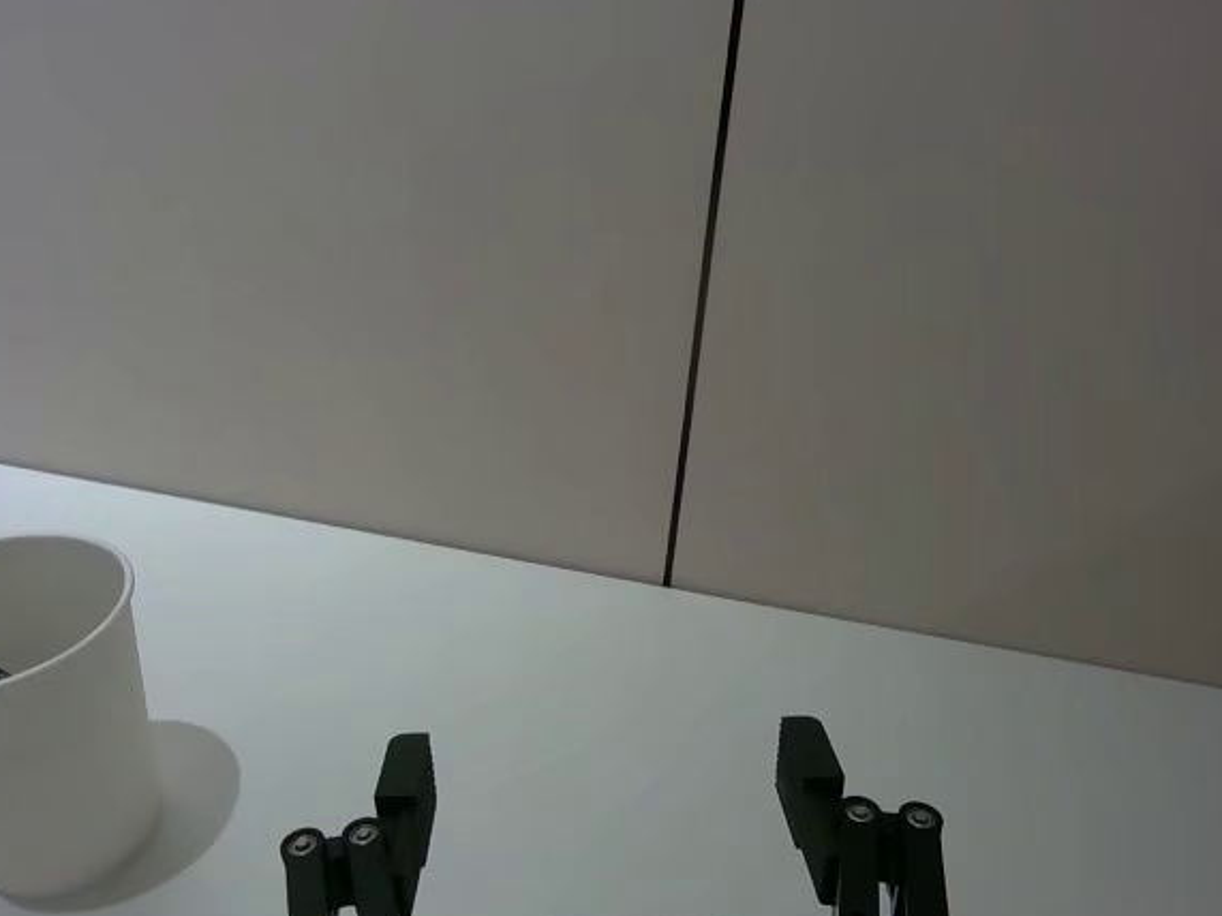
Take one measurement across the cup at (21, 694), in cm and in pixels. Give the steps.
Real size ≈ 14.3 cm
Edge pixels: (2, 541), (46, 895)
Apparent size = √((46 − 2)² + (895 − 541)²) = 357 px
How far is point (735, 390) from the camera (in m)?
0.479
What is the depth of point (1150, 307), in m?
0.410
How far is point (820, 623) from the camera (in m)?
0.529
